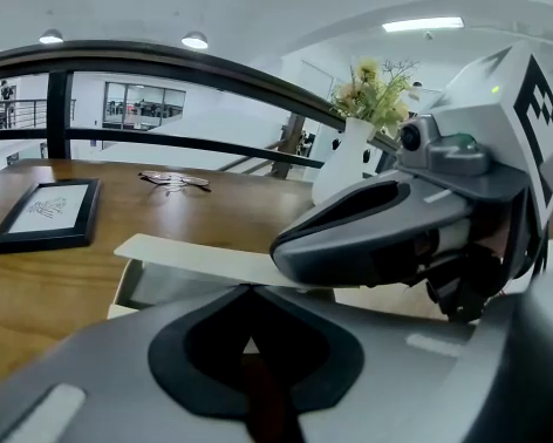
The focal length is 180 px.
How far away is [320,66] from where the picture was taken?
100.36 inches

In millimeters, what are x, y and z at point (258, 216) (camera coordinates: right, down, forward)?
(-28, -8, 277)

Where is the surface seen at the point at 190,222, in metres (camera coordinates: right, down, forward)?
(-0.108, 0.002, 0.205)

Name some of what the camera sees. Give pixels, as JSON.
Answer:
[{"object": "white lid", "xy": [203, 254]}, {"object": "glasses case", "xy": [158, 285]}]

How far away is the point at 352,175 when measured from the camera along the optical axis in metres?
0.344

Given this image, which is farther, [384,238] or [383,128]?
[383,128]

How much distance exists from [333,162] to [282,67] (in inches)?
124.59

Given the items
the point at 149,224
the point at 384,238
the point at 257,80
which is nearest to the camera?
the point at 384,238

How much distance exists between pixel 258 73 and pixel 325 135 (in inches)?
140.97

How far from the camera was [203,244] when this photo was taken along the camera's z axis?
0.180 metres

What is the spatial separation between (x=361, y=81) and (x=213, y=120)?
194.4 centimetres

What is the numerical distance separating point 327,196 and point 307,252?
302 mm

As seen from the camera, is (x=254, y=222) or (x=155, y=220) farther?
(x=254, y=222)

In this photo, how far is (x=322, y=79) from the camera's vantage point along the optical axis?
287.5cm

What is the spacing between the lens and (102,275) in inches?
3.92

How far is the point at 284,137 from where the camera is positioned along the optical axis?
2.141 m

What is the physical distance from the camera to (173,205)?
8.68 inches

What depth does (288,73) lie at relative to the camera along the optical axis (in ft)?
7.971
